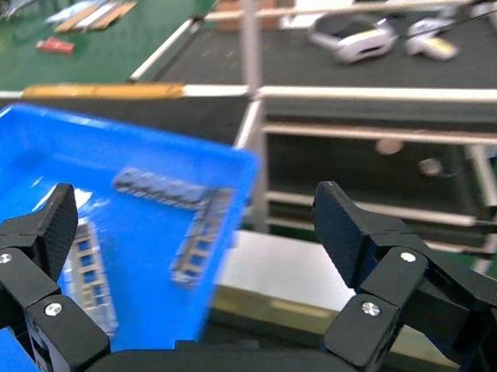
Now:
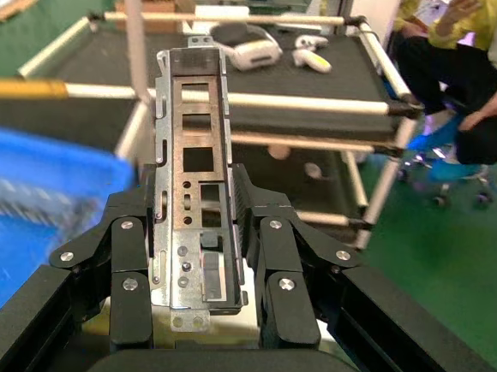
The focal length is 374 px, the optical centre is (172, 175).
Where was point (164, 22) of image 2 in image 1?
[264, 18]
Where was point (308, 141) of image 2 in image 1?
[427, 135]
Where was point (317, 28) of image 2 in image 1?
[437, 10]
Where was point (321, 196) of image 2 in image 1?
[440, 194]
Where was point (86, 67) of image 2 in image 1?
[190, 68]
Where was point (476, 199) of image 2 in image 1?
out of view
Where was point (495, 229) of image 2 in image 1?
out of view
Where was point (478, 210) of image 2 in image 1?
out of view
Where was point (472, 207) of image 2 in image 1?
out of view
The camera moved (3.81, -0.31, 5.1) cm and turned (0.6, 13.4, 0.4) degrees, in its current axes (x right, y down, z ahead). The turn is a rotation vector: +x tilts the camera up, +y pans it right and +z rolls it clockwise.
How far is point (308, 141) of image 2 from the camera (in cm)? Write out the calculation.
Match in image 1: (427, 135)
Lens distortion: small
With the camera's turn undone = (427, 135) rotated by (-0.6, -13.4, -0.4) degrees = (314, 142)
Shift in x = 314 − 308 = 6 px, too small to triangulate
Depth by eye ≈ 90.2 cm
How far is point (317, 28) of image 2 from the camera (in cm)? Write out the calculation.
Match in image 1: (437, 10)
Lens distortion: small
With the camera's turn undone = (437, 10) rotated by (-0.6, -13.4, -0.4) degrees = (321, 33)
Shift in y = 33 − 28 = 5 px, too small to triangulate
Depth by eye ≈ 126.8 cm
